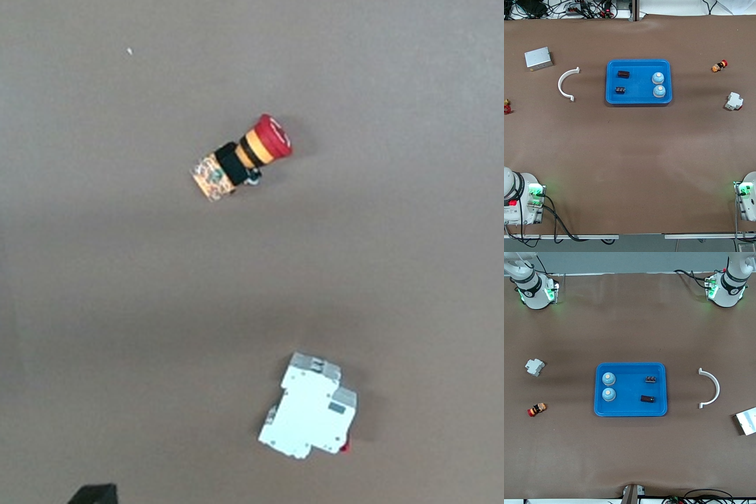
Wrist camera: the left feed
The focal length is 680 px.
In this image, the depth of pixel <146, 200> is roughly 23.4 in.
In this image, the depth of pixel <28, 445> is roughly 25.9 in.
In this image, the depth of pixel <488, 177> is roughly 21.1 in.
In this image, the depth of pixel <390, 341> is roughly 22.7 in.
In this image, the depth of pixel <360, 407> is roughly 23.4 in.
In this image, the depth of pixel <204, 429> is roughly 24.6 in.
